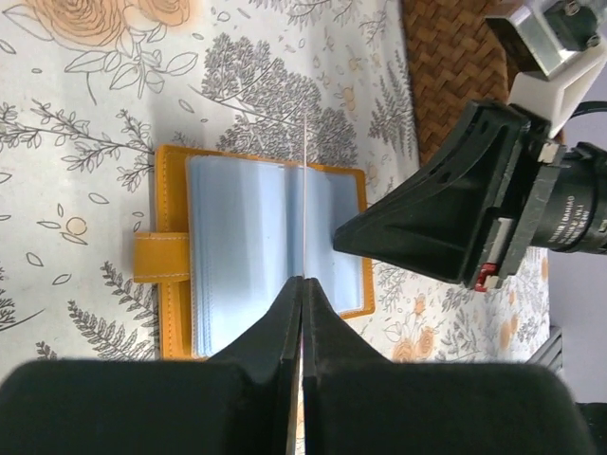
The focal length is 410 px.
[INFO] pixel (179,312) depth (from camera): 187 mm
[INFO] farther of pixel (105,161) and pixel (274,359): pixel (105,161)
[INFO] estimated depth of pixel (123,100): 177 mm
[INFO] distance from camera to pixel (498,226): 217 mm
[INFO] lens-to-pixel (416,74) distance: 347 mm
